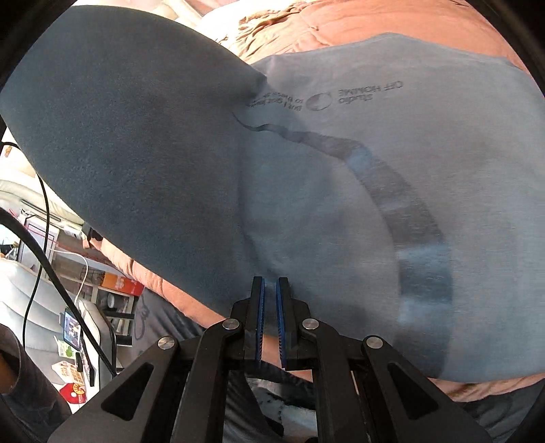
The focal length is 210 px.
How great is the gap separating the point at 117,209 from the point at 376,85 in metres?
0.224

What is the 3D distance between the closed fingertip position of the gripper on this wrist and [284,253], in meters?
0.028

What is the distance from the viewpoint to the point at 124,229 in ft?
0.368

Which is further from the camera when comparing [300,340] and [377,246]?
[377,246]

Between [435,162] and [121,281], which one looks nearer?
[435,162]

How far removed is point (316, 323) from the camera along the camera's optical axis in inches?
3.15

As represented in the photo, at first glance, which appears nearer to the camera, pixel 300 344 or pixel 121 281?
pixel 300 344

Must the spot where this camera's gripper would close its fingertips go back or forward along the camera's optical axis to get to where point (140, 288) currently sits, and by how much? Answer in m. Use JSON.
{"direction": "forward", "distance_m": 0.904}

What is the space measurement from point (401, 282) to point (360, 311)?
29 mm

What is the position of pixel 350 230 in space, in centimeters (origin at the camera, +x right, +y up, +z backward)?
(5.0, -0.2, -13.1)

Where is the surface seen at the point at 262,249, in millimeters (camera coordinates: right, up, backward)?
(-7, -16, -155)

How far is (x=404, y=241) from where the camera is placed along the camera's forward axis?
11.2 centimetres

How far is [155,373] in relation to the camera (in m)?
0.051

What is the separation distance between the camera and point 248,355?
0.223 ft

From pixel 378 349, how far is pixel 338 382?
0.023 meters

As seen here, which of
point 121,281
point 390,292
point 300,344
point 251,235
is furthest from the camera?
point 121,281

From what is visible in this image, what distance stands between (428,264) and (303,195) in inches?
3.82

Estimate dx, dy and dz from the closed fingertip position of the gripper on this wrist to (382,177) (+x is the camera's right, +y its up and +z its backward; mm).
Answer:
(73, 70, 0)

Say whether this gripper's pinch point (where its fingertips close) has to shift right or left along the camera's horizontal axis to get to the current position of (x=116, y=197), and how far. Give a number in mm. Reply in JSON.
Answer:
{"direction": "left", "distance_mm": 94}

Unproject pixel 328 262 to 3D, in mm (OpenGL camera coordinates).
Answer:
(36, -22, -134)

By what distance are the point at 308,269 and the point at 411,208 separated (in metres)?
0.077

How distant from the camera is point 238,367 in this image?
0.222 ft

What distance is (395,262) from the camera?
0.368 feet

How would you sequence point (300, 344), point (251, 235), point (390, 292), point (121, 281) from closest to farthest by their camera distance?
point (300, 344)
point (390, 292)
point (251, 235)
point (121, 281)

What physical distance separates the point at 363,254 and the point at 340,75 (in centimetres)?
17.7

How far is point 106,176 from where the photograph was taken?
100 mm

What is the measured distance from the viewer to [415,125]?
124mm
